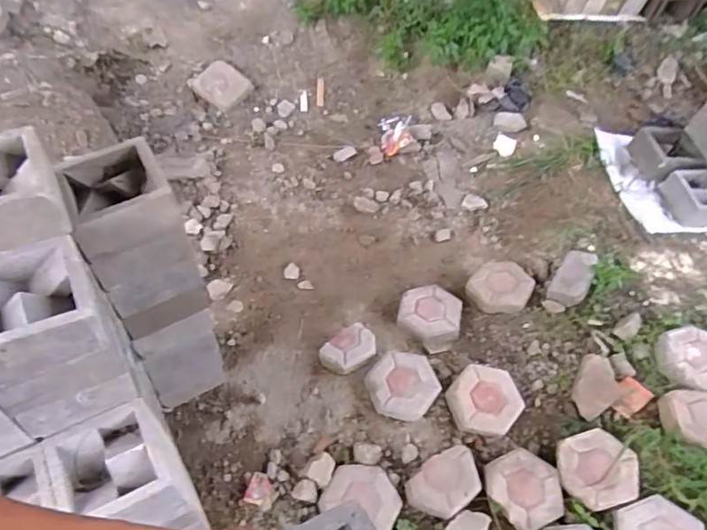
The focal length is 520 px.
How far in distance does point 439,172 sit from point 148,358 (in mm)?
1415

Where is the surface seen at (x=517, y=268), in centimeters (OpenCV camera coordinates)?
(57.1, 1.5, 183.7)

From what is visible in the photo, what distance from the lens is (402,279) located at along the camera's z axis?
193.3 centimetres

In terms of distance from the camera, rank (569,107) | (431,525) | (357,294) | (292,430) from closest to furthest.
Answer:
(431,525) → (292,430) → (357,294) → (569,107)

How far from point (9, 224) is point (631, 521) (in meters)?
1.566

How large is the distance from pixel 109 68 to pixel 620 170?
6.955ft

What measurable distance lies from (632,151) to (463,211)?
0.804 meters

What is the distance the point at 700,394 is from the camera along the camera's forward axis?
59.91 inches

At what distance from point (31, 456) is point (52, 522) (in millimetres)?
624

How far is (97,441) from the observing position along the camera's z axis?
3.213 feet

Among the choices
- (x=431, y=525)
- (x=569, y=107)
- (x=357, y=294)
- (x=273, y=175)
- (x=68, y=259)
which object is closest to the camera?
(x=68, y=259)

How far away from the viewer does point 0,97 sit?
1.734m

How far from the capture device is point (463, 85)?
247.3cm

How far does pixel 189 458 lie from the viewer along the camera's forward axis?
144.7 cm

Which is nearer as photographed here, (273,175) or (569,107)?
(273,175)

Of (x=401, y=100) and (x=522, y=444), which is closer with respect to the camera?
(x=522, y=444)

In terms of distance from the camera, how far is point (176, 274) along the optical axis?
45.63 inches

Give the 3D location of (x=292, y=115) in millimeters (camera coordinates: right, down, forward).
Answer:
(-272, -659, 2323)

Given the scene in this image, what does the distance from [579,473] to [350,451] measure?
63.2 cm

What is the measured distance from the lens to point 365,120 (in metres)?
2.424

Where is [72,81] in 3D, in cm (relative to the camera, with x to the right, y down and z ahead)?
(-103.3, -67.2, 189.7)

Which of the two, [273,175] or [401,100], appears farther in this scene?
[401,100]

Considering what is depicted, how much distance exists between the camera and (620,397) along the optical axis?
1551mm
